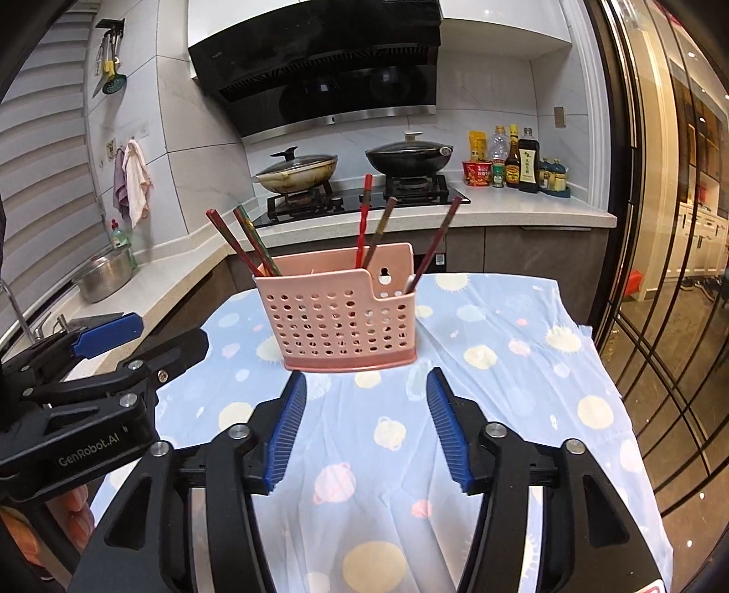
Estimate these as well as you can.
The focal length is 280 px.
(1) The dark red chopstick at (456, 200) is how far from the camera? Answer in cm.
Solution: 26.5 centimeters.
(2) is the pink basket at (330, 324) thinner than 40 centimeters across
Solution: Yep.
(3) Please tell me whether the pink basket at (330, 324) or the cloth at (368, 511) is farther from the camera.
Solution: The pink basket.
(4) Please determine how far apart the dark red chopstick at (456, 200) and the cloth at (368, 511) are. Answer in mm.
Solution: 313 millimeters.
